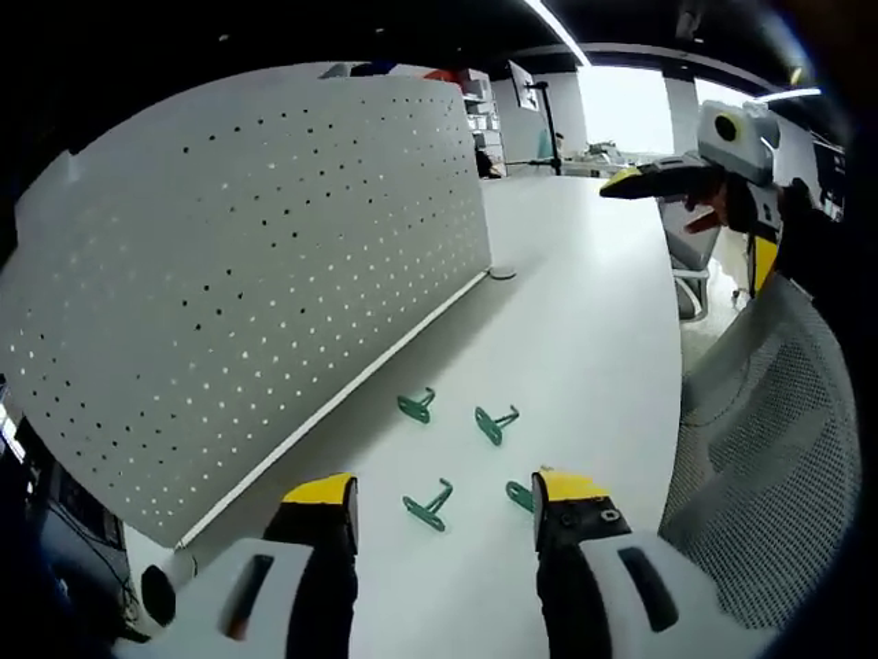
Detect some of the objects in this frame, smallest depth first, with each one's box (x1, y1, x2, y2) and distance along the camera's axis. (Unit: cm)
- green plastic hook: [505, 481, 535, 513]; 20.0 cm
- green plastic hook: [402, 478, 453, 533]; 20.1 cm
- green plastic hook: [475, 405, 520, 446]; 25.8 cm
- green plastic hook: [396, 387, 436, 424]; 29.4 cm
- white shelving unit: [462, 70, 506, 176]; 337.8 cm

